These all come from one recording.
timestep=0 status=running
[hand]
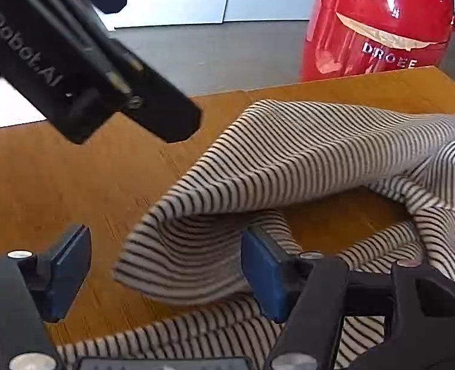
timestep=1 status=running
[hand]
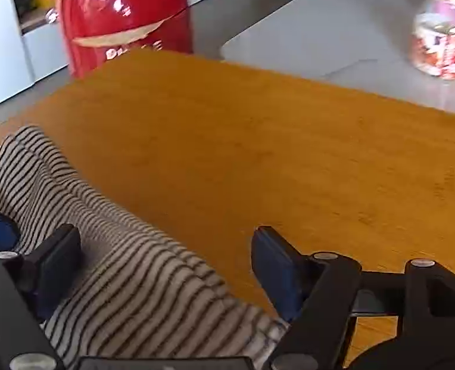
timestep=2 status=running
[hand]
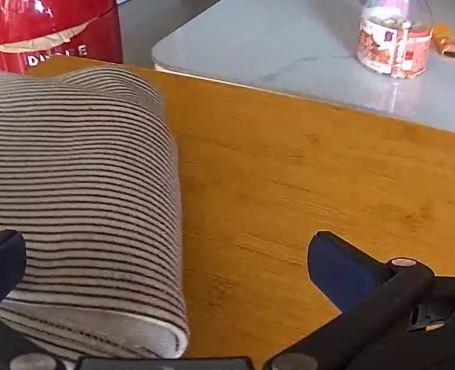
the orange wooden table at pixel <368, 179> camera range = 290 millimeters.
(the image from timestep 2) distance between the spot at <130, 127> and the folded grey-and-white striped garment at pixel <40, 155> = 44 millimeters.
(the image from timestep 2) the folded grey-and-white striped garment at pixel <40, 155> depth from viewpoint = 179 millimeters.
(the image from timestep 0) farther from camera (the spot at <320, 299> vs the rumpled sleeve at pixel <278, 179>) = The rumpled sleeve at pixel <278, 179>.
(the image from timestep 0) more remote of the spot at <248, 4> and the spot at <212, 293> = The spot at <248, 4>.
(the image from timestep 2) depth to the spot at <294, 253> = 243 millimeters.
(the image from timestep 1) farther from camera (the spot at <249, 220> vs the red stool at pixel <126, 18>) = The red stool at pixel <126, 18>.
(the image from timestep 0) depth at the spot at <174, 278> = 171 millimeters.
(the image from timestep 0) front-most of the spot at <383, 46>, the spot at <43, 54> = The spot at <43, 54>.
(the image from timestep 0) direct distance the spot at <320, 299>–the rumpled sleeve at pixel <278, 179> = 119 millimeters.
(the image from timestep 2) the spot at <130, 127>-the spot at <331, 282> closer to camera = The spot at <331, 282>.
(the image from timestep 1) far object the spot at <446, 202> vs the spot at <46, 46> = The spot at <46, 46>.
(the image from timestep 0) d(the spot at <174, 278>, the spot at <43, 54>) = 103 millimeters.
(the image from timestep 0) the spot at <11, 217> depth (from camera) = 198 millimeters.
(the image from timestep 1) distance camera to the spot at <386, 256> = 260 millimeters.
